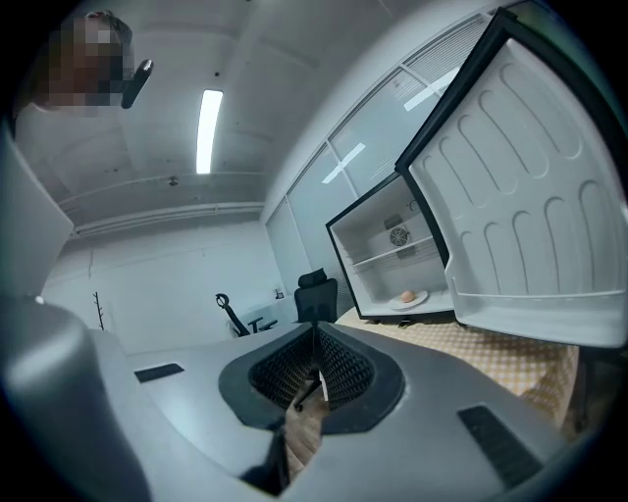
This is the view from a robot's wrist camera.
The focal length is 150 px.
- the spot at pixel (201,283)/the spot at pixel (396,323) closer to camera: the spot at pixel (396,323)
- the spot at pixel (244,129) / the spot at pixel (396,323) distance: 3.15 m
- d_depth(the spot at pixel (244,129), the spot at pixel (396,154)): 0.98 m
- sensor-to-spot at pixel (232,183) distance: 2.79 m
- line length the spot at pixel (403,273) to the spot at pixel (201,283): 2.95 m
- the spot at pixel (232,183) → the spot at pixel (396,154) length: 3.12 m
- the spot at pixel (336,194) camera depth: 1.55 m
